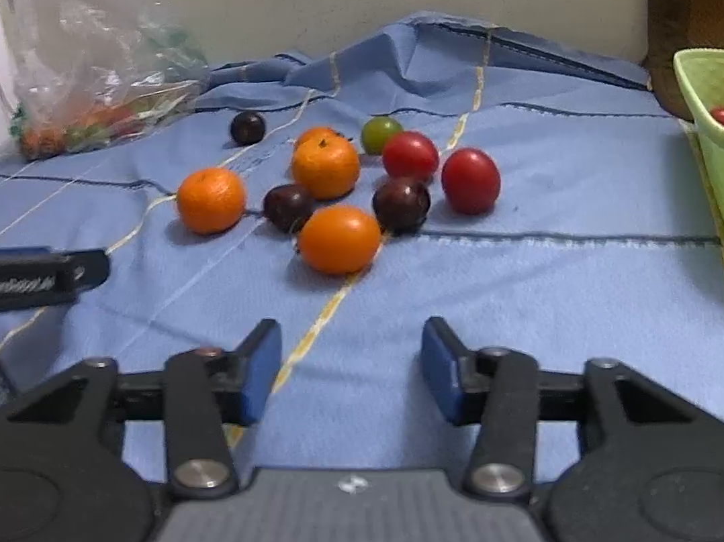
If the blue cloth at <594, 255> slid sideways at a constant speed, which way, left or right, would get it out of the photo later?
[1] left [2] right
1

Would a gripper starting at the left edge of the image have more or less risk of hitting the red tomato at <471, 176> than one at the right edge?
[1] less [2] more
1

